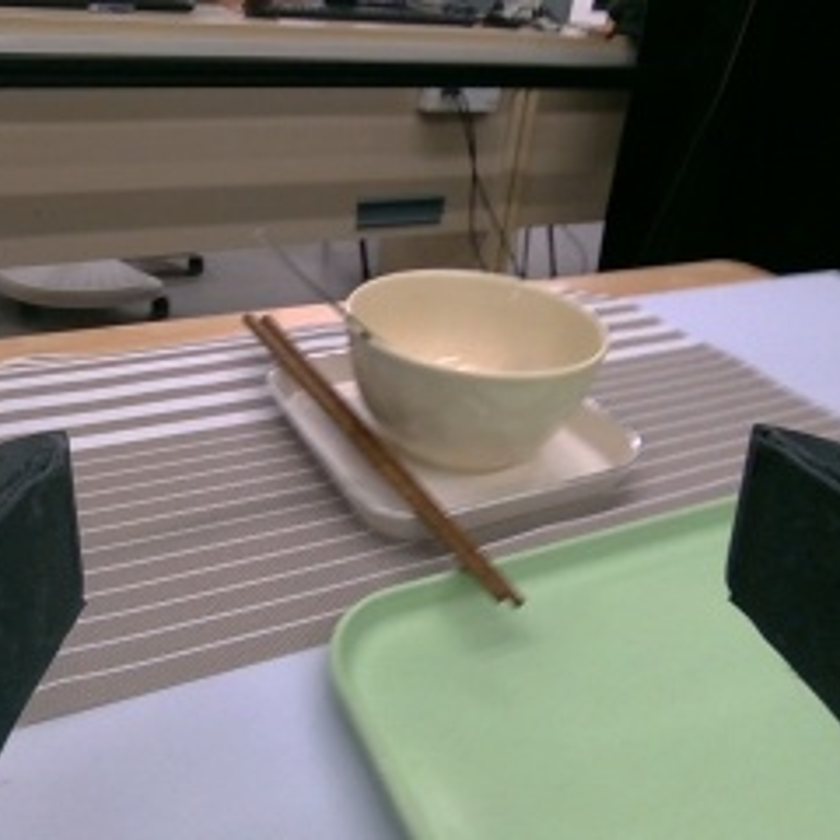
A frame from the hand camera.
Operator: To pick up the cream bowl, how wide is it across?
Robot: roughly 10.1 centimetres
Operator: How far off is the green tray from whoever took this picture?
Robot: roughly 24.0 centimetres
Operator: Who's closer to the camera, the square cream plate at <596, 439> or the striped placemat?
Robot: the striped placemat
